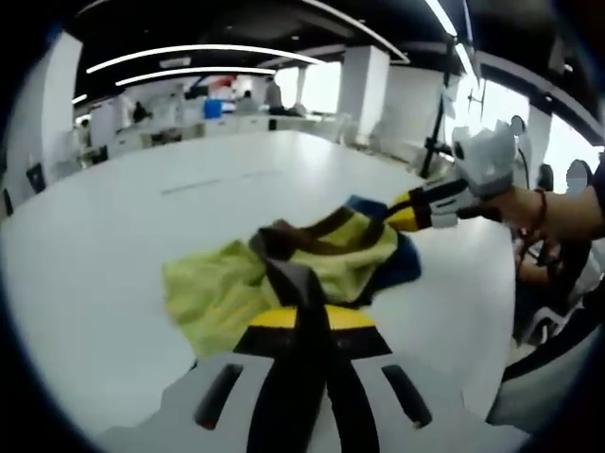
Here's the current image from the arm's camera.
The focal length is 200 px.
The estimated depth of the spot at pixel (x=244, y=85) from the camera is 16ft.
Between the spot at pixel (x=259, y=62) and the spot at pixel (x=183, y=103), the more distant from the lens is the spot at pixel (x=259, y=62).
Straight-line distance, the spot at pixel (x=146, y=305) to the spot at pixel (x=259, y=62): 23ft.
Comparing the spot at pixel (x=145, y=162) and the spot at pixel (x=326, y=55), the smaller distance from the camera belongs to the spot at pixel (x=145, y=162).
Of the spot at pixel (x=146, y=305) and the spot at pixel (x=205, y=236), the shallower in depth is the spot at pixel (x=146, y=305).
